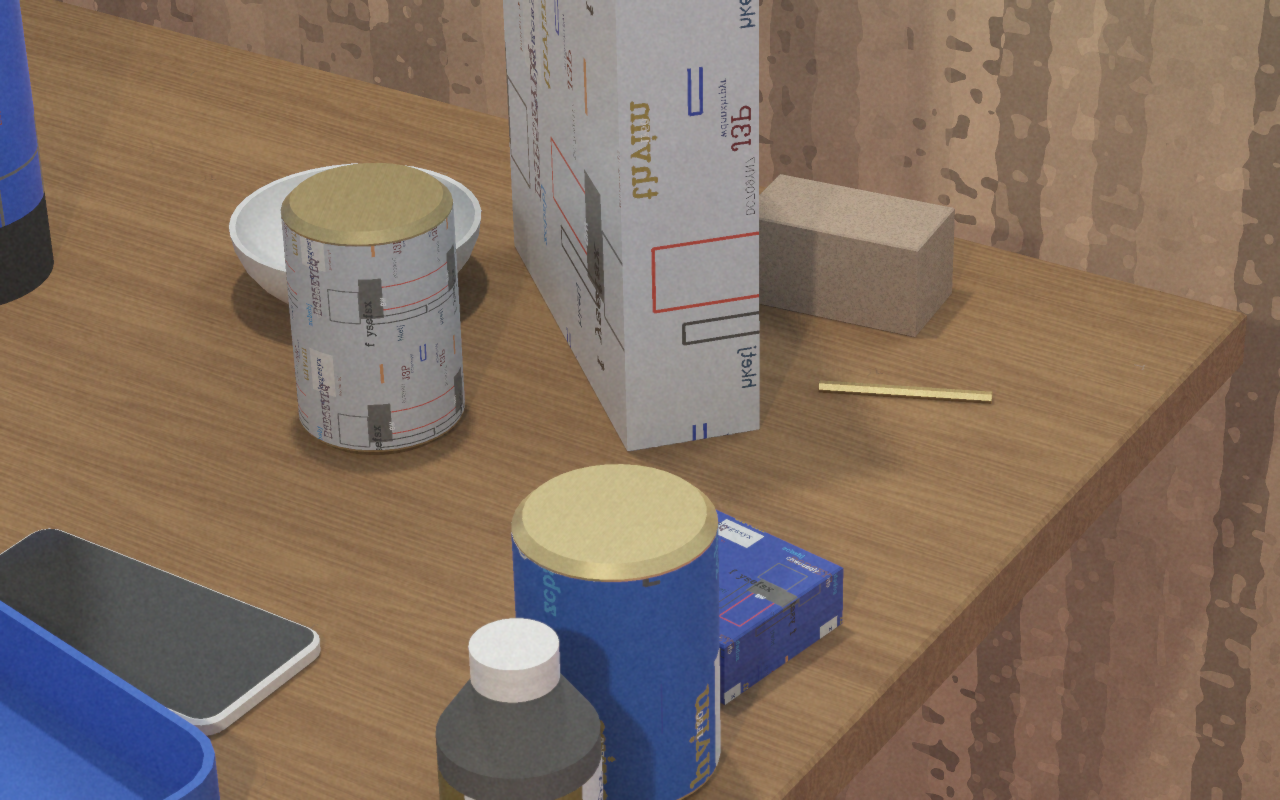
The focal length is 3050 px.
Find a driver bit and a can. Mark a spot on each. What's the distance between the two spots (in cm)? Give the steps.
Driver bit: pixel (905, 392), depth ≈ 136.8 cm
Can: pixel (374, 307), depth ≈ 129.6 cm
Difference in the image plane ≈ 23.5 cm
Depth difference = 136.8 - 129.6 = 7.2 cm
Distance = √(difference in the image plane² + depth difference²) = √(23.5² + 7.2²) = 24.6 cm
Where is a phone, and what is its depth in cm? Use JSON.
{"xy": [155, 627], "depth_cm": 121.2}
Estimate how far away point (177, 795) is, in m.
1.07
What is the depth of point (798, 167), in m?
1.74
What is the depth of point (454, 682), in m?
1.19
